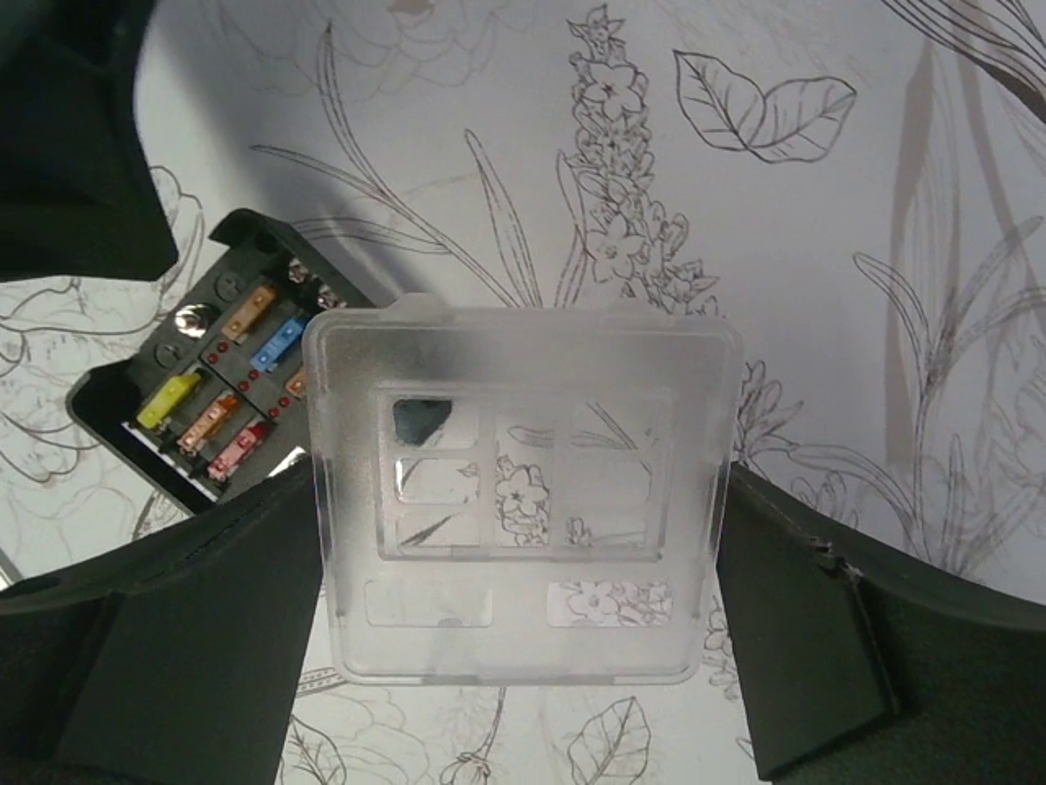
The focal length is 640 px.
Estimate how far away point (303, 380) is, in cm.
19.6
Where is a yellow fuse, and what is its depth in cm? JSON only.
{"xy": [175, 388], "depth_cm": 19.1}
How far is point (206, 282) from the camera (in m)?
0.200
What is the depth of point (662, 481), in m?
0.132
